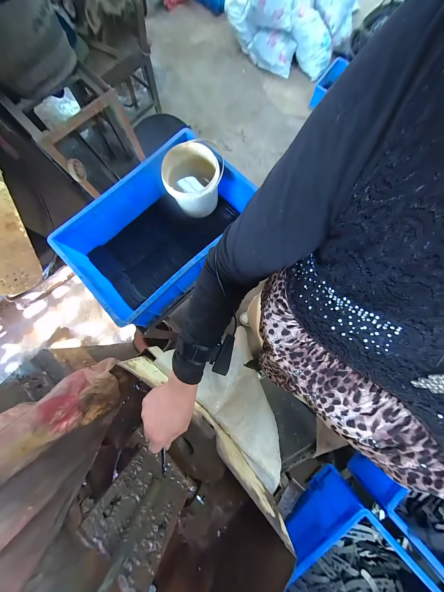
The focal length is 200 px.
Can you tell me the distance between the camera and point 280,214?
175mm

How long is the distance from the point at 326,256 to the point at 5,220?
116.7 centimetres

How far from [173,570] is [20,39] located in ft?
5.063

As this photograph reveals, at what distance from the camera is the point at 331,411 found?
7.73 inches

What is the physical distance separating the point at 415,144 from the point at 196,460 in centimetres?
59.4

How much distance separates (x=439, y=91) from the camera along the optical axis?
0.089 metres

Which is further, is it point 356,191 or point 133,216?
point 133,216

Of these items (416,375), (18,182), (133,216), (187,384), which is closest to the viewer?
(416,375)

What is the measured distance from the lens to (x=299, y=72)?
5.688 feet

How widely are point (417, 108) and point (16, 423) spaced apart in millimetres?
549

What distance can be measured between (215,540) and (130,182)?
3.147 ft

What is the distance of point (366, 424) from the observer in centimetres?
17.5

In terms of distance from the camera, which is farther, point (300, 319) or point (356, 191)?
point (300, 319)

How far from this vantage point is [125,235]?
0.675m

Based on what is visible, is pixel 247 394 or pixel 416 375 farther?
pixel 247 394

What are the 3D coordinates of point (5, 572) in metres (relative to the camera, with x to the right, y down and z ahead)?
(-0.269, 0.344, 0.246)

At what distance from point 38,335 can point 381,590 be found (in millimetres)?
1749

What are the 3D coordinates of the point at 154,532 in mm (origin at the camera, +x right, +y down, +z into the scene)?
(-127, 445, 373)

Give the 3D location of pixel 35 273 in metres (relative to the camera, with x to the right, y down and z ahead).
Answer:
(-1.006, -0.119, 1.071)

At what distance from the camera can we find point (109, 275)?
63.7 centimetres

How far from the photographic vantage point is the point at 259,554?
38.8 centimetres

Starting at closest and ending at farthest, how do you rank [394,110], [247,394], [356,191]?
[394,110] < [356,191] < [247,394]

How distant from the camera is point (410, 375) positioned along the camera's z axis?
155mm
